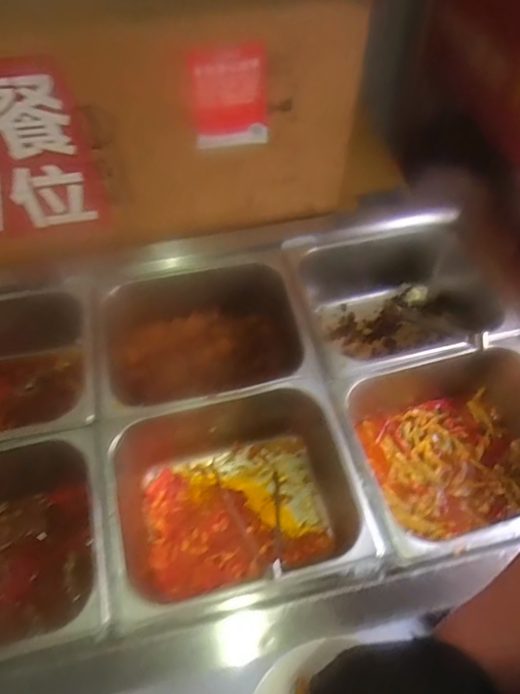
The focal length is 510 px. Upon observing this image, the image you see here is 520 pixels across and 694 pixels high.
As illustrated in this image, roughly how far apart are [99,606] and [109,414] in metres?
0.252

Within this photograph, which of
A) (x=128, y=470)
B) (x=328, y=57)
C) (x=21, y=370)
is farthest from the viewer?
(x=21, y=370)

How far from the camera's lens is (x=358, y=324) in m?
1.037

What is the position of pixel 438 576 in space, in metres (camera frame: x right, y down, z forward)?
(0.218, 0.279, 0.621)

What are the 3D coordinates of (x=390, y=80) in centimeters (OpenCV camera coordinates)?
(38.4, -78.4, 150.0)

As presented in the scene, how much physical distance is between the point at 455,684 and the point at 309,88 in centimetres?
70.1

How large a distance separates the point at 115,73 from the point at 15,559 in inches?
27.66

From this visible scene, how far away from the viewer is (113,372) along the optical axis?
0.926 metres

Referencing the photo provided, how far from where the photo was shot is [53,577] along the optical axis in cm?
74.5

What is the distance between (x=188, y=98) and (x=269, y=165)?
188 mm

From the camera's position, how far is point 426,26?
3.931ft

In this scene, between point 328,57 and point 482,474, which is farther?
point 482,474

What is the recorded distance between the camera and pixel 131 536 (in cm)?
75.9

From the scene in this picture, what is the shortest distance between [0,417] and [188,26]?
692 mm

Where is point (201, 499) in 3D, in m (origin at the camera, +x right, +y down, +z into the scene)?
(-0.093, 0.243, 0.813)

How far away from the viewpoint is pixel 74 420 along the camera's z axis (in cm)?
72.7

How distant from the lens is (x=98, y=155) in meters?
0.784

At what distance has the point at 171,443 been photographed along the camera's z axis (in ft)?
2.646

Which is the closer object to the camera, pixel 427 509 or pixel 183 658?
pixel 183 658

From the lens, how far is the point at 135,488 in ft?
2.560

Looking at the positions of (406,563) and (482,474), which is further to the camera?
(482,474)

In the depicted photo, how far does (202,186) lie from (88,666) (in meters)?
0.709

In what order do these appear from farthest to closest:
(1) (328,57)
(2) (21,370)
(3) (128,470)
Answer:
(2) (21,370) → (3) (128,470) → (1) (328,57)
